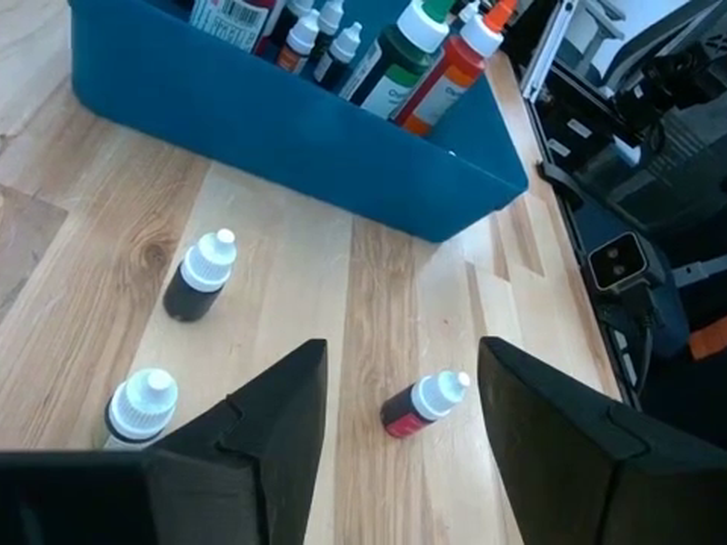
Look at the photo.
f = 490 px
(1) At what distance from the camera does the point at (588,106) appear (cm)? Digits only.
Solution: 82.0
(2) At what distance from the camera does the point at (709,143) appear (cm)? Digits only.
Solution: 175.8
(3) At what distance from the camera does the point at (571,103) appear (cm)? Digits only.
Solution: 81.3
